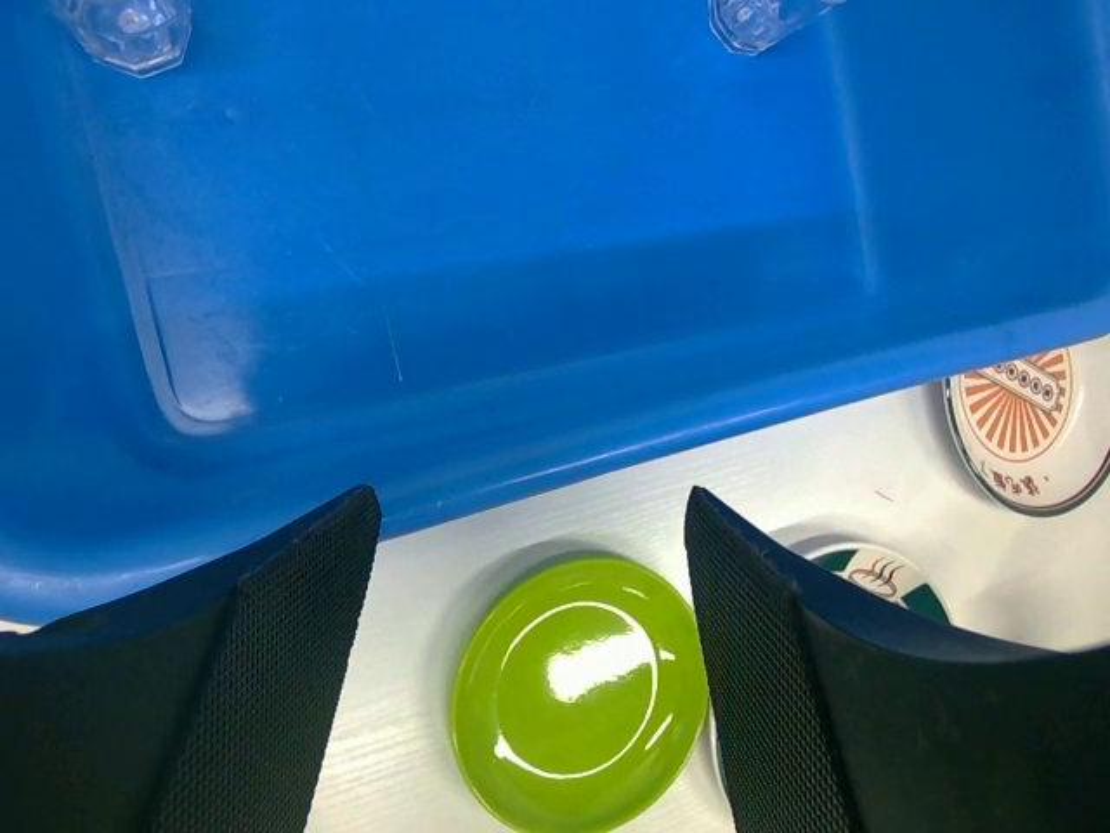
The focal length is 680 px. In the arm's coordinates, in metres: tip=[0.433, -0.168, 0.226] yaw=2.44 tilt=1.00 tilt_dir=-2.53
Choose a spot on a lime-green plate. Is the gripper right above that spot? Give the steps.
Lime-green plate: at (580, 703)
Going straight down, the gripper lands at: (459, 491)
Gap right in the image ≈ 0.103 m
Gap up in the image ≈ -0.120 m
Image right, in the arm's axes = (cos(yaw), sin(yaw)) = (cos(2.44), sin(2.44)) = (-0.764, 0.645)
Image up, in the arm's axes = (-sin(yaw), cos(yaw)) = (-0.645, -0.764)
Move = gap right × image right + gap up × image up = 0.103 × (-0.764, 0.645) + (-0.120) × (-0.645, -0.764) = (-0.001, 0.158) m
New position = tip + move = (0.433, -0.168) + (-0.001, 0.158) = (0.432, -0.010) m
Length of the move = √((-0.001)² + 0.158²) = 0.158 m
Lined up (within 0.02 m)? 0.158 ≥ 0.02, so no
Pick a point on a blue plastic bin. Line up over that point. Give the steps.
Blue plastic bin: at (463, 259)
Going straight down, the gripper lands at: (459, 491)
Gap right in the image ≈ 0.034 m
Gap up in the image ≈ 0.115 m
Image right, in the arm's axes = (cos(yaw), sin(yaw)) = (cos(2.44), sin(2.44)) = (-0.764, 0.645)
Image up, in the arm's axes = (-sin(yaw), cos(yaw)) = (-0.645, -0.764)
Move = gap right × image right + gap up × image up = 0.034 × (-0.764, 0.645) + 0.115 × (-0.645, -0.764) = (-0.100, -0.066) m
New position = tip + move = (0.433, -0.168) + (-0.100, -0.066) = (0.333, -0.234) m
Length of the move = √((-0.100)² + (-0.066)²) = 0.120 m
Already lined up (within 0.02 m)? 0.120 ≥ 0.02, so no
